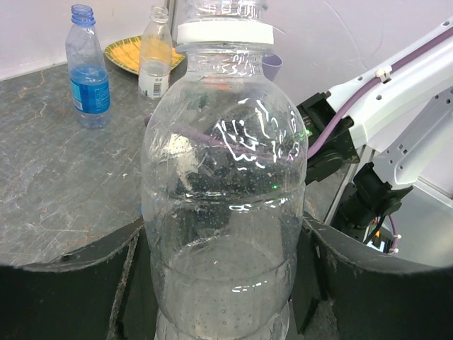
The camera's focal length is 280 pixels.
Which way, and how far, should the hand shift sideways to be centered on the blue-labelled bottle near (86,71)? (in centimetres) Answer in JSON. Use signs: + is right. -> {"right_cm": -23.8}
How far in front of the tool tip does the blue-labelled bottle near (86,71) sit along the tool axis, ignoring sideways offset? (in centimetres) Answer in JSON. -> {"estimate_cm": 34.1}
